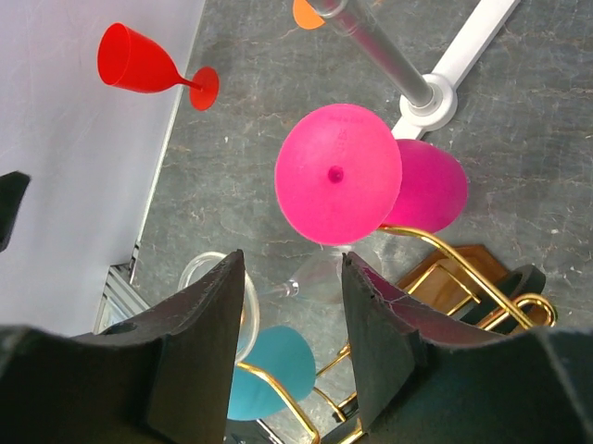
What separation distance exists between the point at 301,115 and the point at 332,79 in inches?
2.54

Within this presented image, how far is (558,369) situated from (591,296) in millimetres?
396

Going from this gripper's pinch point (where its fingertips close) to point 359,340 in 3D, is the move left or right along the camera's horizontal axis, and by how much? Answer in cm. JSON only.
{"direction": "right", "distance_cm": 2.2}

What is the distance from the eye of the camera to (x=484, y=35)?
364 mm

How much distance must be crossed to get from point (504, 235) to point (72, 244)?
29.68 inches

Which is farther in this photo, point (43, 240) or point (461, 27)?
point (43, 240)

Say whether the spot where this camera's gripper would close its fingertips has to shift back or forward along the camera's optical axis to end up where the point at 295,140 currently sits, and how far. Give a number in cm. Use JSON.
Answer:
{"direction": "forward", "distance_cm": 5.6}

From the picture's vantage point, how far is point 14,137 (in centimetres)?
57.0

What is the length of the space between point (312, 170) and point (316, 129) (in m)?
0.02

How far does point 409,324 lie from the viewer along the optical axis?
0.260ft

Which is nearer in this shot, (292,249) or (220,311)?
(220,311)

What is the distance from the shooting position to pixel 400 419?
7.6 centimetres

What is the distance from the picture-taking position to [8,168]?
58.2 cm

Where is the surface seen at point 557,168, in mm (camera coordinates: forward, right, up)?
(348, 254, 53)

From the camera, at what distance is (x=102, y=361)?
4.5 cm

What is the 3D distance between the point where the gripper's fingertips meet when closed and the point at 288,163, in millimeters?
79

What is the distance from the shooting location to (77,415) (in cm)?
4.2

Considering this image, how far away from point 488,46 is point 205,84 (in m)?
0.44

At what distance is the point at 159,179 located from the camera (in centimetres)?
70.7

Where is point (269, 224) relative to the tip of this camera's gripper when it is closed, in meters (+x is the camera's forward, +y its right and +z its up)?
(0.402, -0.040, 0.015)

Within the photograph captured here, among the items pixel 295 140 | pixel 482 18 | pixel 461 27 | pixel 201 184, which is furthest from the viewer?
pixel 201 184

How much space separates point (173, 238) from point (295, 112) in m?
0.34

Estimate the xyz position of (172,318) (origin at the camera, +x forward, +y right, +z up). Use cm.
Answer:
(8.3, -2.8, -2.2)

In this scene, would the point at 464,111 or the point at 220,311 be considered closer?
the point at 220,311

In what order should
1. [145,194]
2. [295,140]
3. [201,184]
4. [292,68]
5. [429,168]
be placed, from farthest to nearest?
[145,194] > [201,184] > [292,68] > [429,168] > [295,140]

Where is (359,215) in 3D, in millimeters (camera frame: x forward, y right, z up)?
(185, 32, 4)

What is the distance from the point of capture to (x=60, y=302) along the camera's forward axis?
76.2 centimetres
